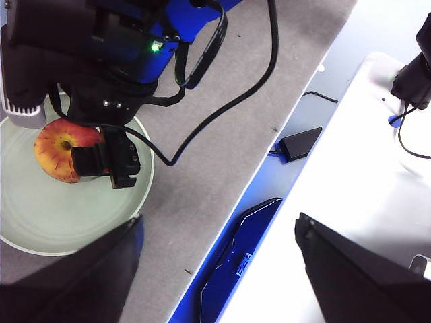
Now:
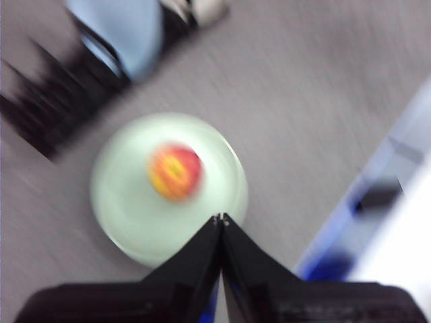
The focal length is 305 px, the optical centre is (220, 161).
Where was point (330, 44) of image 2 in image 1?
out of view
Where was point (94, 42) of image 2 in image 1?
out of view
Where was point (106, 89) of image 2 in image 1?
out of view
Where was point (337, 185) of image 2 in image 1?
[249, 140]
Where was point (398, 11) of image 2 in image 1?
out of view
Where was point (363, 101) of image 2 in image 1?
[268, 49]
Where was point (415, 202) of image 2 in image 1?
[323, 146]
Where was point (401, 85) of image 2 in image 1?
[304, 28]
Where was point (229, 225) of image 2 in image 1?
on the gripper
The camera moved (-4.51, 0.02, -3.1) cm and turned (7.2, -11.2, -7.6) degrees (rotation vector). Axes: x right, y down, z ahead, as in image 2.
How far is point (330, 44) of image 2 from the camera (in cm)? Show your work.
Match in image 1: out of view, so can't triangulate
Estimated depth ≈ 54.2 cm
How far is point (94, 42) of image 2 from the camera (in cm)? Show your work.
Match in image 1: out of view, so can't triangulate
Estimated depth ≈ 47.8 cm
